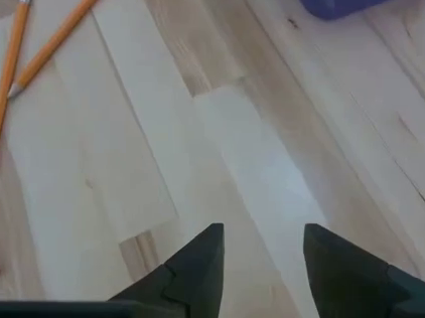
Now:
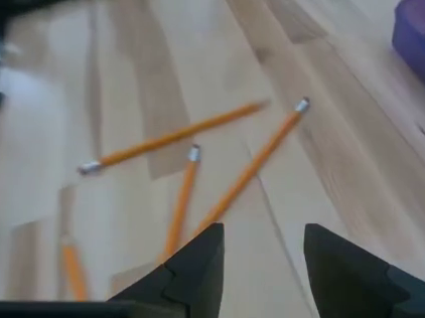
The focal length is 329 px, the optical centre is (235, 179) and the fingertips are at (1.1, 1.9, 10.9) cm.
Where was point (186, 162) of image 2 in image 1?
[18, 3]
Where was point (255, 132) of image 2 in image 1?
out of view
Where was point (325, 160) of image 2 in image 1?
out of view
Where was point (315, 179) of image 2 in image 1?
[146, 11]
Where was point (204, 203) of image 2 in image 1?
[40, 39]
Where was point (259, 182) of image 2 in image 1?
[93, 18]
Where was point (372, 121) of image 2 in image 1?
out of view
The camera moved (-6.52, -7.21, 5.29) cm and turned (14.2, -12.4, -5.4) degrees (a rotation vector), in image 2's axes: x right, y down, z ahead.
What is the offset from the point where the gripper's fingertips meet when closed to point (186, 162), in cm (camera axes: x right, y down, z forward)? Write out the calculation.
In image 1: (18, 3)
Lens distortion: small
With the camera's turn undone = (18, 3) rotated by (-14.2, 12.4, 5.4) degrees = (133, 96)
Disparity in y = 96 − 162 = -66 px
Pixels from centre = 96 − 179 = -83 px
Depth = (focal length × move down − pixels from centre × move ahead) ÷ disparity = (329 × (-7.21) − (-83) × 5.29) ÷ (-66) = (-2372.09 − (-439.07)) ÷ (-66) = -1933.02 ÷ (-66) = 29.3 cm
Right of the camera = (x − centre x) × depth ÷ focal length = (186 − 235) × 29.3 ÷ 329 = -4.4 cm
Down from the camera = (y − centre y) × depth ÷ focal length = (162 − 179) × 29.3 ÷ 329 = -1.5 cm
Offset = (right, down, depth) − fingertips = (-4.4, -1.5, 29.3) − (1.1, 1.9, 10.9) = (-5.5, -3.4, 18.4) cm
If I closed now, would that point be between the fingertips? no
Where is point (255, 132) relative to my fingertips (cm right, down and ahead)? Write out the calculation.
In image 1: out of view, so can't triangulate
Estimated depth ≈ 29.5 cm
Right of the camera = (x − centre x) × depth ÷ focal length = (255 − 235) × 29.5 ÷ 329 = 1.8 cm
Down from the camera = (y − centre y) × depth ÷ focal length = (132 − 179) × 29.5 ÷ 329 = -4.2 cm
Offset = (right, down, depth) − fingertips = (1.8, -4.2, 29.5) − (1.1, 1.9, 10.9) = (0.7, -6.1, 18.6) cm
If I closed now, would that point be between the fingertips? no
